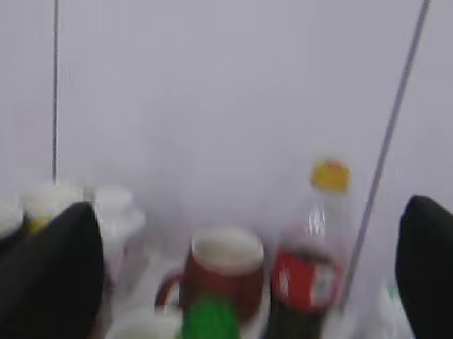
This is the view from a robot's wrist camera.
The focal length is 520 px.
I need to know whether the red mug is less than 26 cm from the hand's fingertips.
(A) No
(B) Yes
A
How far away from the viewer does the cola bottle sit?
(A) 41.3 cm
(B) 27.0 cm
A
Does the end effector need a leftward or rightward shift to align with the cola bottle?
(A) right
(B) left
A
Say whether I should move up or down, in my camera's view, to point at the cola bottle.
(A) up
(B) down
B
